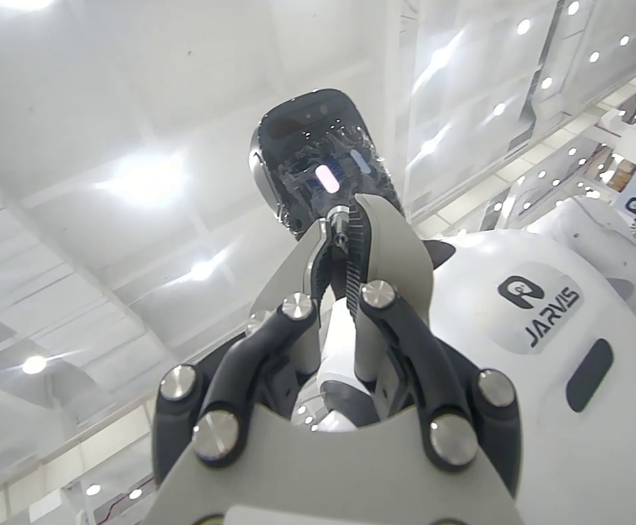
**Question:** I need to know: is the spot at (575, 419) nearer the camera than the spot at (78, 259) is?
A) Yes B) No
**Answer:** A)

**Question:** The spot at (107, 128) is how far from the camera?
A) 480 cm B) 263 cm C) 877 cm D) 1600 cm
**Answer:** B)

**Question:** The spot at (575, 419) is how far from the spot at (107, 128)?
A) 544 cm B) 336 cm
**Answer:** B)

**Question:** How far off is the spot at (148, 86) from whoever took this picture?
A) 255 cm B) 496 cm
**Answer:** A)

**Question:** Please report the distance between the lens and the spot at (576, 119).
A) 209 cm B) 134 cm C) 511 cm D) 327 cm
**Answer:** C)

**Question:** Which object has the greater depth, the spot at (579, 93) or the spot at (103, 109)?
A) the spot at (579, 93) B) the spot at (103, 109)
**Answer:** A)

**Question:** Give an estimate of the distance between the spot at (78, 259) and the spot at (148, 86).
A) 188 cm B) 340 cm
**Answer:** A)

